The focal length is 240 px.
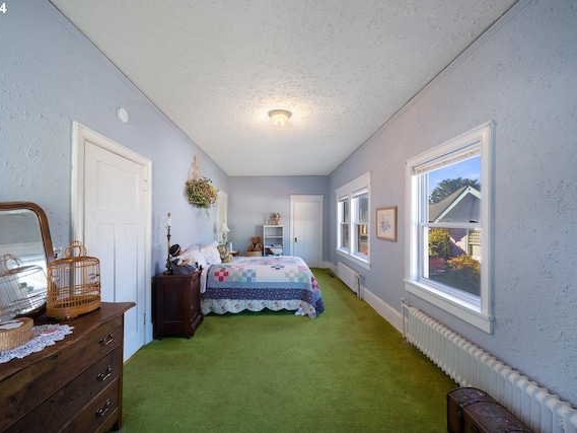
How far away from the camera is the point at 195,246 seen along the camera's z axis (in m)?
3.83

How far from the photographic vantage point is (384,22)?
157 cm

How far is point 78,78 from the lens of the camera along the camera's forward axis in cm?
167

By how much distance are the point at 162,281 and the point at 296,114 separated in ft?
8.08

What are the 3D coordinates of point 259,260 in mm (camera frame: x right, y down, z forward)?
(-530, 771, 4273)

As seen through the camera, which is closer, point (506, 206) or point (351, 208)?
point (506, 206)

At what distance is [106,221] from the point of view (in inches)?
78.2

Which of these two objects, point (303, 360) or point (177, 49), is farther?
point (303, 360)

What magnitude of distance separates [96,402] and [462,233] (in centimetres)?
279

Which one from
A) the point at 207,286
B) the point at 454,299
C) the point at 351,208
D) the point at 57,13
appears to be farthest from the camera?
the point at 351,208

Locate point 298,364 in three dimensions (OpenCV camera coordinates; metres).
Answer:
(0.09, 1.37, 2.23)

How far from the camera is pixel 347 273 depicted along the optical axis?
185 inches

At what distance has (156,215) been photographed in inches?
109

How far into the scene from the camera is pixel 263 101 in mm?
2573

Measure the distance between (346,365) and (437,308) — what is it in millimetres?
970

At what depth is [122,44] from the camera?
5.67 feet

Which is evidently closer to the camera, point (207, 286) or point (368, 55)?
point (368, 55)

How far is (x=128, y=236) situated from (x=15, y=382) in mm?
1537

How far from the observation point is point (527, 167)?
1413 millimetres

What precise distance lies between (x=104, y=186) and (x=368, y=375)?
8.94ft

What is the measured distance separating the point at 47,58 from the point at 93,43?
419mm

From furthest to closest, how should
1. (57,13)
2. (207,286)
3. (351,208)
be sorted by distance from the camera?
(351,208), (207,286), (57,13)

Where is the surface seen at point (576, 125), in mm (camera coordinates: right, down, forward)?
(1402, -446, 1201)
